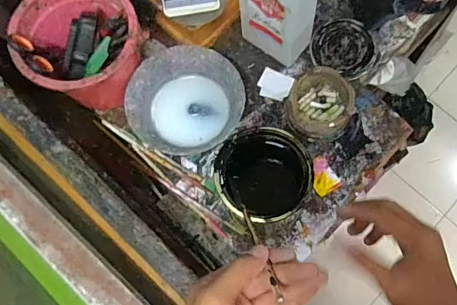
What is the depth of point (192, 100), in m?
0.57
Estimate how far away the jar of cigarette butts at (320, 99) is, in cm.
61.3
